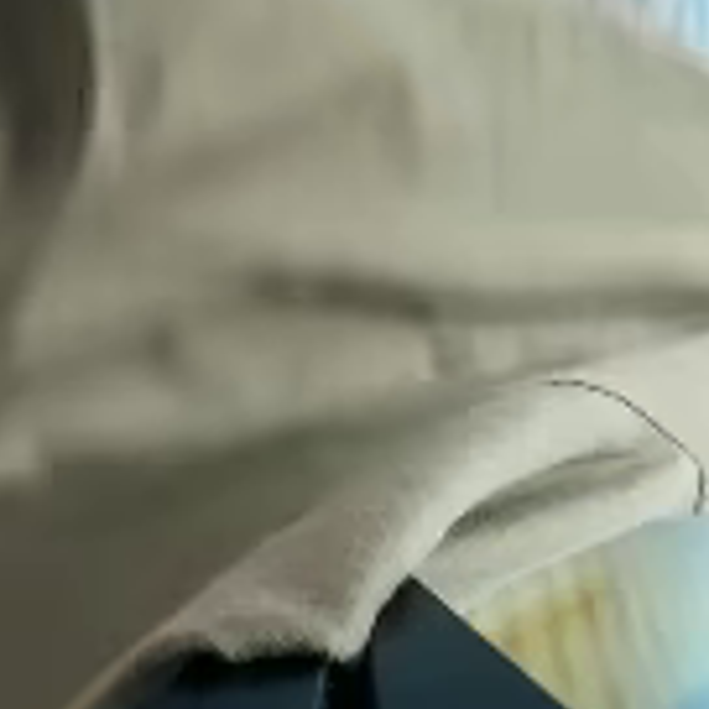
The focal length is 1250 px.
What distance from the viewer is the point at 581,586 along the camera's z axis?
59.6cm

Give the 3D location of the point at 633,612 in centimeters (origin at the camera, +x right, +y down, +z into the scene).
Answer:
(14.3, 13.3, 64.1)

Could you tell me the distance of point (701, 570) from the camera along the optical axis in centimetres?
70.2

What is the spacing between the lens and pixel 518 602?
21.73 inches

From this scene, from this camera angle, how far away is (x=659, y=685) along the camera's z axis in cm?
66.7

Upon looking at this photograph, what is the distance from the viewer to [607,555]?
61.6 cm

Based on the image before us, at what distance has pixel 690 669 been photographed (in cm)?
69.6

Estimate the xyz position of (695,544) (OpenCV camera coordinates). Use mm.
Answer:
(190, 106, 696)

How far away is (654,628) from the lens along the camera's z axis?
65.9 centimetres

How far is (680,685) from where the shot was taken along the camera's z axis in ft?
2.25

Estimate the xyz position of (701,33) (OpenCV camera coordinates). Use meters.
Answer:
(0.186, -0.173, 0.682)

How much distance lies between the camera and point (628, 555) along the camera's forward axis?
0.63 metres
